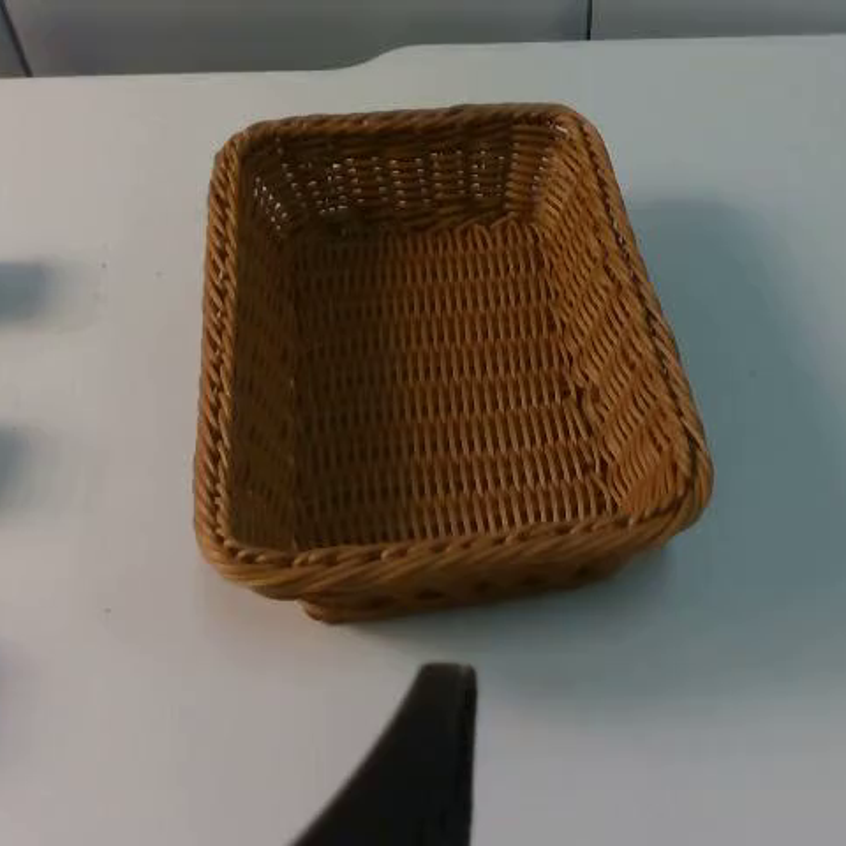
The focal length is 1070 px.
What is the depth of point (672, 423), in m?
0.416
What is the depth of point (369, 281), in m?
0.565
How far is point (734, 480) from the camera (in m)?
0.483
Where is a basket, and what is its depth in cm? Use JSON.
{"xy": [434, 353], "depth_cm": 53.0}
